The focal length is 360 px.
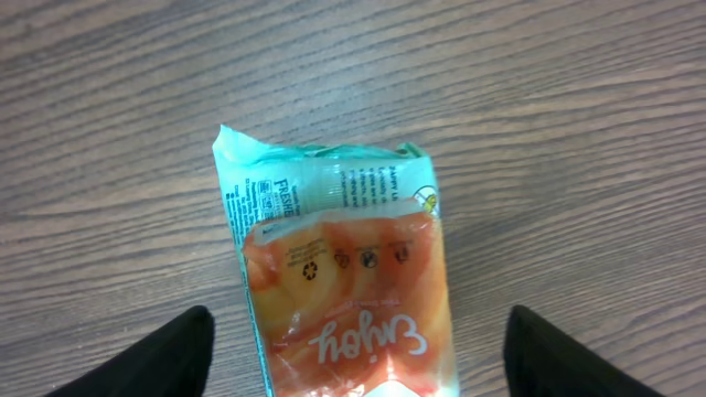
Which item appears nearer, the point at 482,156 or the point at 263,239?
the point at 263,239

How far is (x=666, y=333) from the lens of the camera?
0.251m

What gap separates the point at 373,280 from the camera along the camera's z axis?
0.094 meters

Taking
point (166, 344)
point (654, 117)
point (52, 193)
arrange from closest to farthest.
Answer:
point (166, 344), point (52, 193), point (654, 117)

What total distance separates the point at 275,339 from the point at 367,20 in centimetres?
19.5

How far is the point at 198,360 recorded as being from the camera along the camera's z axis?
0.084m

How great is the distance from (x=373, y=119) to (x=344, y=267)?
14.6cm

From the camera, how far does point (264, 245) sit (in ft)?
0.310

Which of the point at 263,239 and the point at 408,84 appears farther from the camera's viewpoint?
the point at 408,84

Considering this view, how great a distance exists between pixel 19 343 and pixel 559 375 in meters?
0.283

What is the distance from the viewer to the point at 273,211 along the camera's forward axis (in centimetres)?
10.9

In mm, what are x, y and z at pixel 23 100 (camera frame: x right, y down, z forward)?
(-190, -57, 204)

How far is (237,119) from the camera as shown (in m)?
0.215

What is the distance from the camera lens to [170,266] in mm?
217

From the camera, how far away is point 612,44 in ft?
0.771

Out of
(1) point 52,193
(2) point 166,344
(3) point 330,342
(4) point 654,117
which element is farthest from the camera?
(4) point 654,117

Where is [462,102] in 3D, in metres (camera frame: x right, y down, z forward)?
(0.069, -0.062, 0.228)

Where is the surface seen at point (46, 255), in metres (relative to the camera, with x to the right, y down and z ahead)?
(-0.182, 0.033, 0.210)

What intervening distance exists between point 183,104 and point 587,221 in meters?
0.270

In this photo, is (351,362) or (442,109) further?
(442,109)

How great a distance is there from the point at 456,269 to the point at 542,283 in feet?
0.202

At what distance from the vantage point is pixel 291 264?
9.3 centimetres

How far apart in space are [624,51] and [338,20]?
0.191 metres
